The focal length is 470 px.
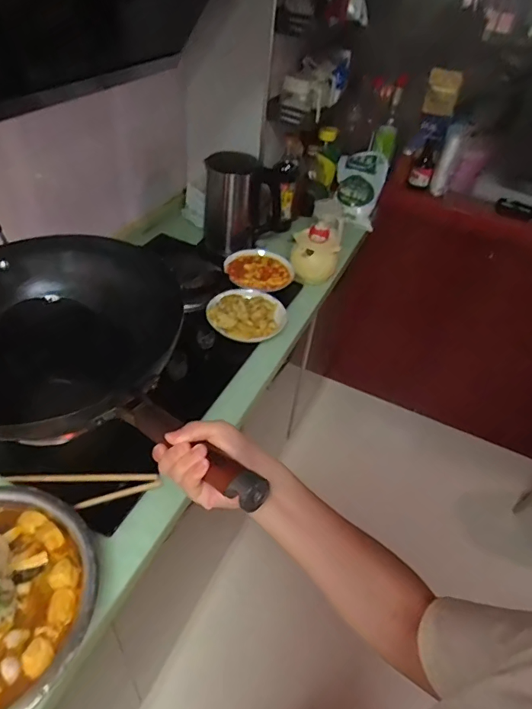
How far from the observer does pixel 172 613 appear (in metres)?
1.356

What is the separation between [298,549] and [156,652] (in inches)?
45.51

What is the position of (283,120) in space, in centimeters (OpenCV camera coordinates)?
(4.8, -63.1, 126.2)

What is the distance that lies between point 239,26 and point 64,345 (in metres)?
0.943

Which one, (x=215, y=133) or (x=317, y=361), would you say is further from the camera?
(x=317, y=361)

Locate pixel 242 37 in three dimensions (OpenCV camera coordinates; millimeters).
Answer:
(-57, -783, 1155)

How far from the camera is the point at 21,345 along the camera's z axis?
0.648 metres

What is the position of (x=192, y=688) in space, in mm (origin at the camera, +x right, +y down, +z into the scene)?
(-207, 939, 1317)

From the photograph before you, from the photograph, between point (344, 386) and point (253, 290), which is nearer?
point (253, 290)

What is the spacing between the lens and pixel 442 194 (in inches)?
58.05

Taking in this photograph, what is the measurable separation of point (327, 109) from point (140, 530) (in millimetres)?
1292

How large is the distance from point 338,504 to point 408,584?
200.3cm

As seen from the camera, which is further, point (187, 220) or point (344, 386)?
point (344, 386)

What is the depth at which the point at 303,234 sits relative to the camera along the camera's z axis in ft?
3.886

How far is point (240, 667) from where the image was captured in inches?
53.06

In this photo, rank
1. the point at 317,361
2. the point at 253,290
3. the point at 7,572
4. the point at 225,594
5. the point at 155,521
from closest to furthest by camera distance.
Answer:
the point at 7,572 < the point at 155,521 < the point at 253,290 < the point at 225,594 < the point at 317,361

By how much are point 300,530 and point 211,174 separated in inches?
39.83

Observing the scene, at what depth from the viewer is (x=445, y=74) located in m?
1.344

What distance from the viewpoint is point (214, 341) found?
993 mm

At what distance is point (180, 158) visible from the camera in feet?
4.520

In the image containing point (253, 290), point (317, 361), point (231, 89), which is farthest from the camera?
point (317, 361)

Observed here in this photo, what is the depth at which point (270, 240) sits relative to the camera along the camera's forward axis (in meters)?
1.380

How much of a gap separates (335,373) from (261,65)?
132.4 centimetres
